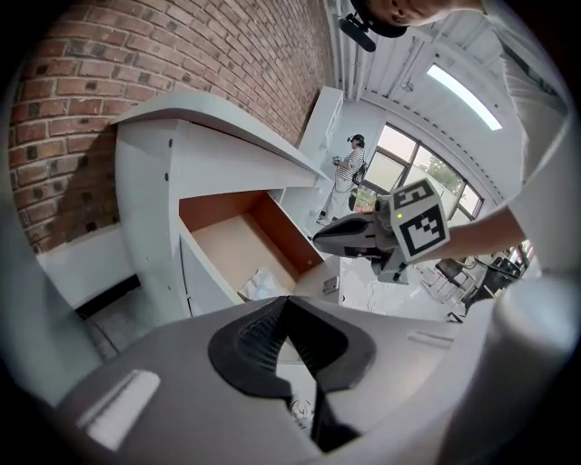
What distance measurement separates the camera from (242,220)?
1.297ft

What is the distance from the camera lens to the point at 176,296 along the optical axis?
0.193 m

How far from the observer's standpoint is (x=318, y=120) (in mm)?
1382

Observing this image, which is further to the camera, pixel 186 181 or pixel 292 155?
pixel 292 155

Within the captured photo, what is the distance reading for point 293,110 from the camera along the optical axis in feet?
3.662

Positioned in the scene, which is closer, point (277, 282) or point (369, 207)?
point (277, 282)

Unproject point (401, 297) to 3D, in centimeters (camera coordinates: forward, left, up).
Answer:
(134.9, -145.8, -84.5)

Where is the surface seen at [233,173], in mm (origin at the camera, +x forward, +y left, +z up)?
(182, 77, 83)

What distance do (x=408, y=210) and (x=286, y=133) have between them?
4.999 ft

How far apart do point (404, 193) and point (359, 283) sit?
5.123 feet

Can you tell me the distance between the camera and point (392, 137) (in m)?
2.209

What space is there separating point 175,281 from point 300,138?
2033 millimetres

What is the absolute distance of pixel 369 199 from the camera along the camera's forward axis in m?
2.870

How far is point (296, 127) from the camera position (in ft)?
4.514

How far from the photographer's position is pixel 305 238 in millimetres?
394

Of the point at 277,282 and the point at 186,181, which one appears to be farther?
the point at 277,282

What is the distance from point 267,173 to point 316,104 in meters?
1.824
